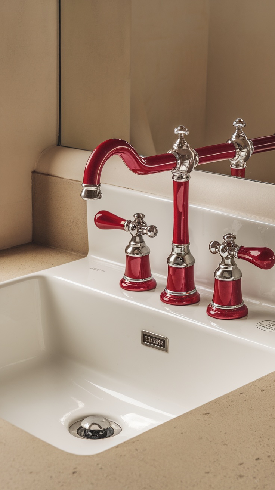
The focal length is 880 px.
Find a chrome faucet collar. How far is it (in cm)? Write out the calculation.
Location: (183, 156)
Endpoints: (181, 126), (184, 180)
Apparent size = √((184 - 181)² + (180 - 126)²) = 54 px
Physical size ≈ 6.9 cm
Distance from the camera = focal length · physical size / apparent size = 880 · 6.9 / 54 = 112.4 cm
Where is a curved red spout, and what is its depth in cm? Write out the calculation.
Location: (127, 158)
Endpoints: (86, 163), (176, 160)
Apparent size = √((176 - 86)² + (163 - 160)²) = 90 px
Physical size ≈ 10.9 cm
Distance from the camera = focal length · physical size / apparent size = 880 · 10.9 / 90 = 106.6 cm
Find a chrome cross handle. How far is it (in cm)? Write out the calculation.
Location: (243, 252)
Endpoints: (210, 243), (274, 261)
Apparent size = √((274 - 210)² + (261 - 243)²) = 66 px
Physical size ≈ 8.5 cm
Distance from the camera = focal length · physical size / apparent size = 880 · 8.5 / 66 = 113.3 cm
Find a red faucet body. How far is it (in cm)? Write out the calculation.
Location: (232, 276)
Endpoints: (220, 318), (243, 247)
Apparent size = √((243 - 220)² + (318 - 247)²) = 75 px
Physical size ≈ 9.7 cm
Distance from the camera = focal length · physical size / apparent size = 880 · 9.7 / 75 = 113.8 cm
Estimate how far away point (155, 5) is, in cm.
130.1
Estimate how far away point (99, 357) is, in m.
1.252
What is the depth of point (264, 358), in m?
1.064
